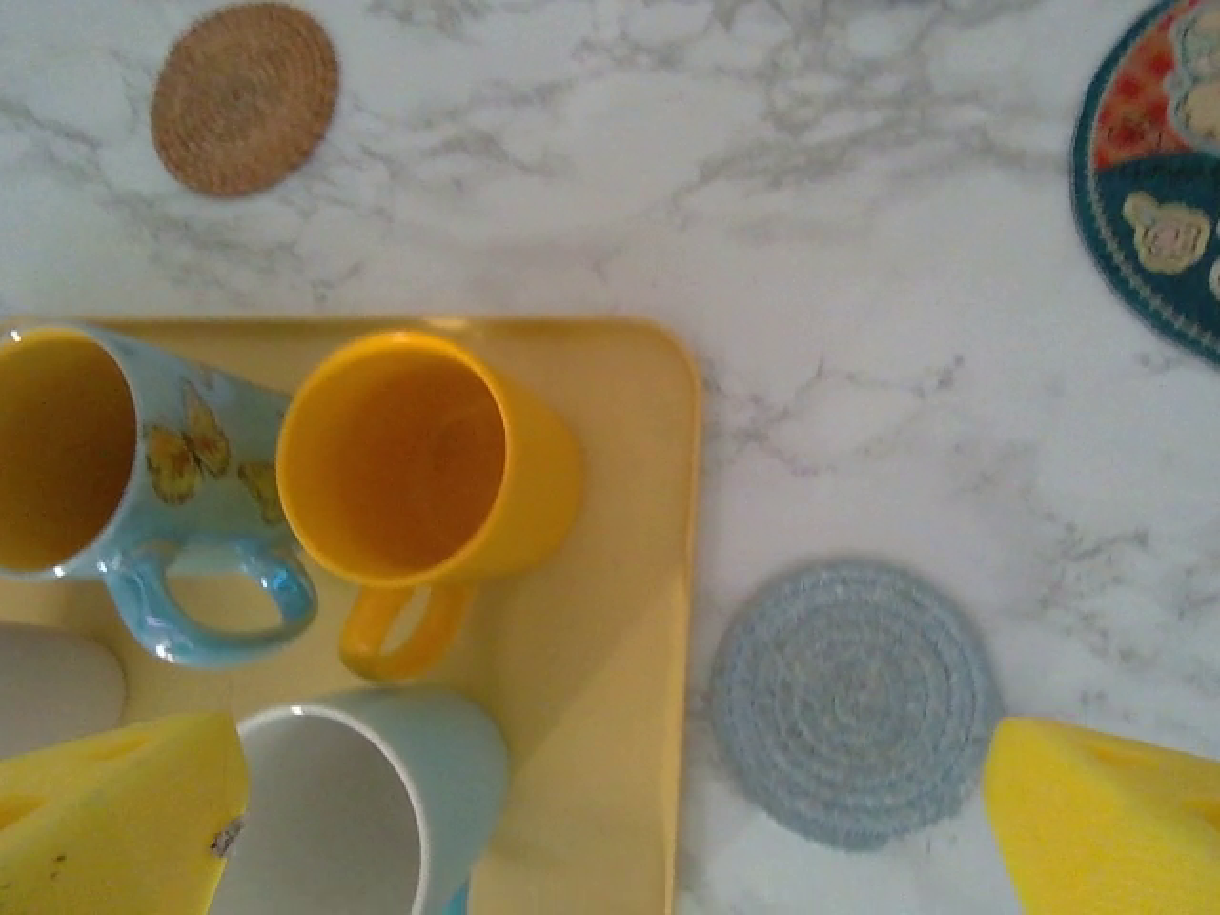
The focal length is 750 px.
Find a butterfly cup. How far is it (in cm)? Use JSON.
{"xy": [111, 443], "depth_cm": 30.8}
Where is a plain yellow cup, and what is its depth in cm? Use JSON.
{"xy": [426, 471], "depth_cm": 32.4}
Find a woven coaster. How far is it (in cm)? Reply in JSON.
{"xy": [248, 86], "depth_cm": 38.2}
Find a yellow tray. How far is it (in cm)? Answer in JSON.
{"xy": [569, 649], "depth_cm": 31.0}
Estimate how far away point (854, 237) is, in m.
0.313
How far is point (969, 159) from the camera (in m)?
0.308
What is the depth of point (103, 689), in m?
0.337
